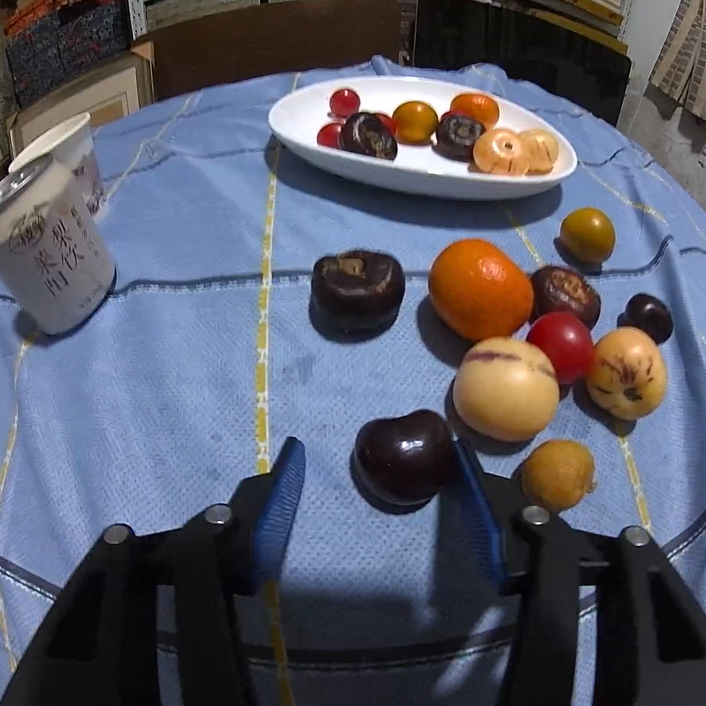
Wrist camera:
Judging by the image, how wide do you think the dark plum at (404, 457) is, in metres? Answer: 0.033m.
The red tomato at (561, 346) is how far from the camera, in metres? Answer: 0.129m.
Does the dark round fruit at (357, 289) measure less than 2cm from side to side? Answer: No.
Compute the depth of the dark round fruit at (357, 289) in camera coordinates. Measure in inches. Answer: 5.5in.
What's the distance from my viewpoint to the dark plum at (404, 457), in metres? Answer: 0.105m.
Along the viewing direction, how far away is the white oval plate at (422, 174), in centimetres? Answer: 17.6cm.
